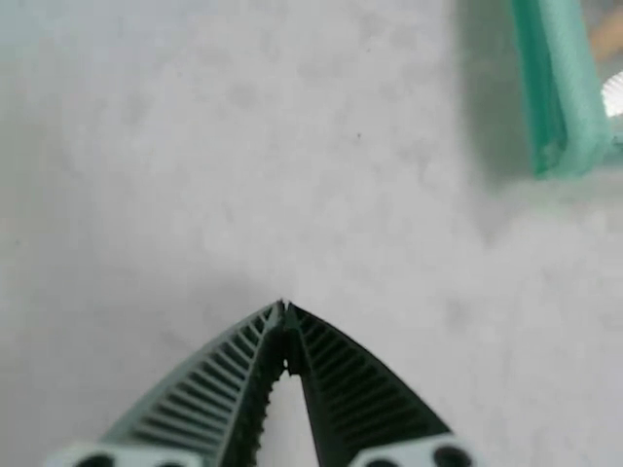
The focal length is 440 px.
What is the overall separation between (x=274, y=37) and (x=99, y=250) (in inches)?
4.46

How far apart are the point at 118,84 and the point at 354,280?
12.9 centimetres

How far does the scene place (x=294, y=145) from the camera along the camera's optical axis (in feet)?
0.583

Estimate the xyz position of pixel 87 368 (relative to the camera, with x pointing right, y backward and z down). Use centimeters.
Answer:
(-8.6, -16.9, 5.0)

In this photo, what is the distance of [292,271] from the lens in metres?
0.169

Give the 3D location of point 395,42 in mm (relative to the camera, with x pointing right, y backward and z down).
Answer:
(34, -181, -80)

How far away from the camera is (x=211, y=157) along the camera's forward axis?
0.587 ft

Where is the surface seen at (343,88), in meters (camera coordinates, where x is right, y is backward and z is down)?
(0.013, -0.180, -0.061)

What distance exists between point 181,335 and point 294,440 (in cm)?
5.7

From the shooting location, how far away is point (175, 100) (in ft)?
0.604

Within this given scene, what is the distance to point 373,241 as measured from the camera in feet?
0.554

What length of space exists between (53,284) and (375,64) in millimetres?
157

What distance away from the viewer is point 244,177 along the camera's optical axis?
176 mm

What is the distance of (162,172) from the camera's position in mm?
179

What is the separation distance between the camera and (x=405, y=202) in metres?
0.171

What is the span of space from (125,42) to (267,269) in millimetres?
117

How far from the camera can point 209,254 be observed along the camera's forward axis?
6.78 inches
